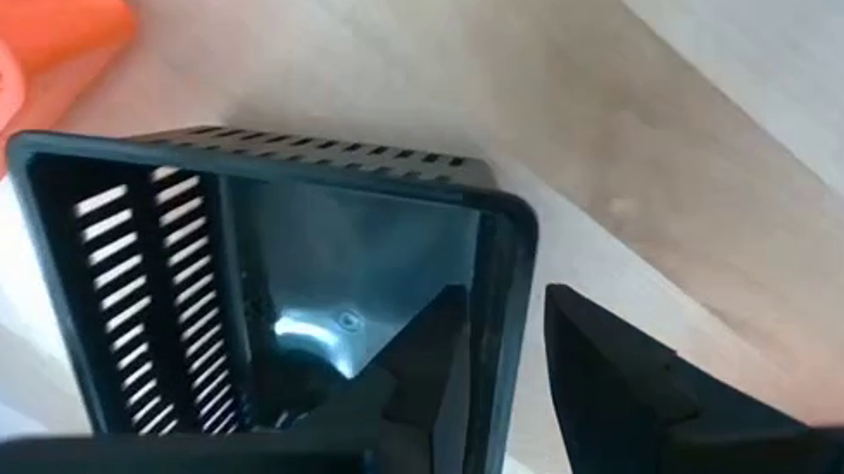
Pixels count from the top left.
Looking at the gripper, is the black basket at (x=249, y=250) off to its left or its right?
Looks like left.
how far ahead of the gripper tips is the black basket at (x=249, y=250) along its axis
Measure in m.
Something like 0.071 metres.
